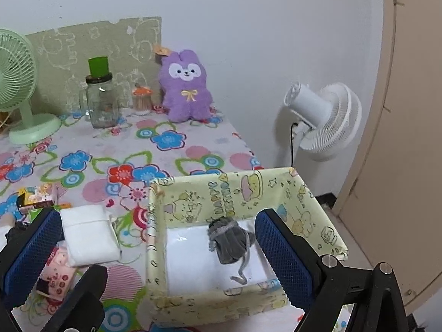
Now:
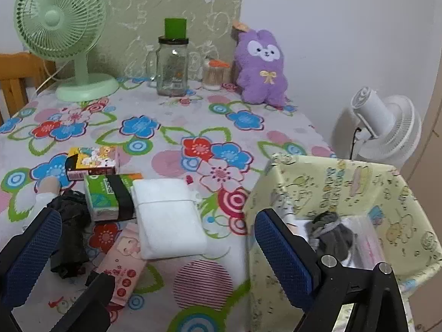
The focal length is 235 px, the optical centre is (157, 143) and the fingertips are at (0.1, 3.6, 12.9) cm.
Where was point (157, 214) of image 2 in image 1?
[77, 234]
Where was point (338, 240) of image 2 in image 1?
[231, 241]
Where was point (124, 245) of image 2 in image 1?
[60, 258]
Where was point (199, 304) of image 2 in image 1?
[116, 297]
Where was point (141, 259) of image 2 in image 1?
[71, 267]
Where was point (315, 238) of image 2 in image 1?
[212, 240]
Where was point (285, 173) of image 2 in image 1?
[166, 193]
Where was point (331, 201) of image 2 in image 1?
[226, 207]
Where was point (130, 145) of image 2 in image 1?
[66, 179]
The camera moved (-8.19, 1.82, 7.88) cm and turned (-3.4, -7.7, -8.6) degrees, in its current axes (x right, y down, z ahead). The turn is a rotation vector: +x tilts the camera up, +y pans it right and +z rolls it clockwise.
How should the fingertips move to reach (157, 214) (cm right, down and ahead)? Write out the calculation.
Same point in image 1: (77, 234)
Lens distortion: too large to triangulate
Depth by eye ≈ 22.2 cm
Right of the camera ≈ 0.1 cm
Down from the camera ≈ 6.9 cm
Offset = (right, down, depth) - fingertips = (0.1, 6.9, 22.2) - (0.1, 3.6, 12.9) = (0.0, 3.3, 9.3) cm
Would the fingertips close on that exact spot? no
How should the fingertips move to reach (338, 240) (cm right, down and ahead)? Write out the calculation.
Same point in image 1: (231, 241)
Lens distortion: too large to triangulate
Depth by eye ≈ 17.4 cm
Right of the camera ≈ 18.9 cm
Down from the camera ≈ 10.1 cm
Offset = (right, down, depth) - fingertips = (18.9, 10.1, 17.4) - (0.1, 3.6, 12.9) = (18.8, 6.5, 4.5) cm
Would the fingertips close on that exact spot? no
